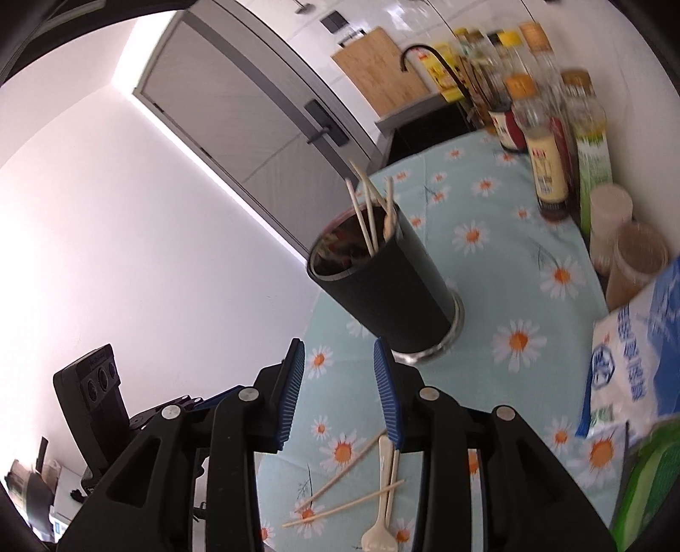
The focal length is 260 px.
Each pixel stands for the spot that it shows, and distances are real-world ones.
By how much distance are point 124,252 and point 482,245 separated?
1.503 m

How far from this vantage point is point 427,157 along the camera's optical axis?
0.600m

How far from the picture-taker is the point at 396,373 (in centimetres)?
9.3

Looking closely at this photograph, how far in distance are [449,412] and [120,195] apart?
1.643 m

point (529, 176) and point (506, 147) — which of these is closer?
point (529, 176)

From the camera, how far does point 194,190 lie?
139.0 centimetres

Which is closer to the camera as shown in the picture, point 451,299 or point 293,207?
point 451,299

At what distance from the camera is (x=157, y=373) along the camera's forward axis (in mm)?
1071

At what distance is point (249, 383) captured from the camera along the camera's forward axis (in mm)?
1478

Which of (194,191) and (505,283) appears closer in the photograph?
(505,283)

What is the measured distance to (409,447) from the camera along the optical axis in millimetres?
65

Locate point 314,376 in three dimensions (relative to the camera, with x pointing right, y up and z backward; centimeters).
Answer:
(-3.5, -14.9, -39.1)

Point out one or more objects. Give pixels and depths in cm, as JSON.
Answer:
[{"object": "bottles", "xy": [548, 170], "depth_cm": 21.5}]

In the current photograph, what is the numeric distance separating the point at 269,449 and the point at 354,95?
48.80 inches

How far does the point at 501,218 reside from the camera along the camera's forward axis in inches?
13.17

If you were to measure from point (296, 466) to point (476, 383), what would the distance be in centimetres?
26.2

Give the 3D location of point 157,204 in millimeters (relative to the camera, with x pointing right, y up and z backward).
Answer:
(-1040, 448, -1197)

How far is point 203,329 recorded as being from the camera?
4.369 feet
